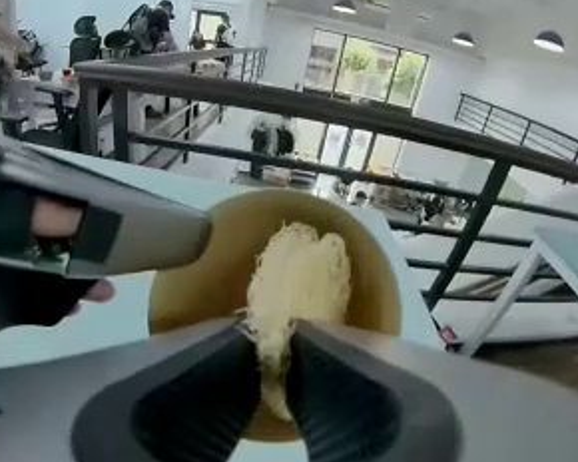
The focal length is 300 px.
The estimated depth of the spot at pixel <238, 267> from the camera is 155 mm.
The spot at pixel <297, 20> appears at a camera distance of 5122 mm.
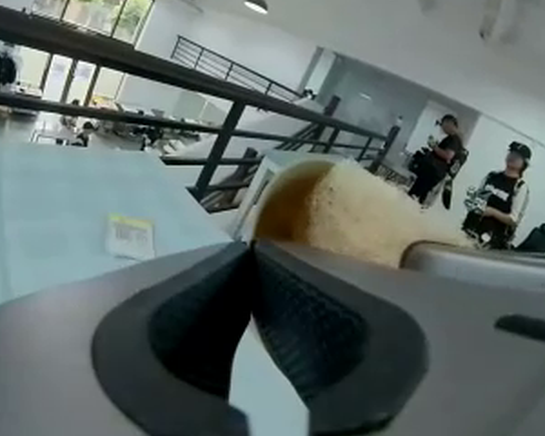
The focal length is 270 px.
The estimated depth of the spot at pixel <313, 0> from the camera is 4444 mm.
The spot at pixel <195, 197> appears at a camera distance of 1387 mm.
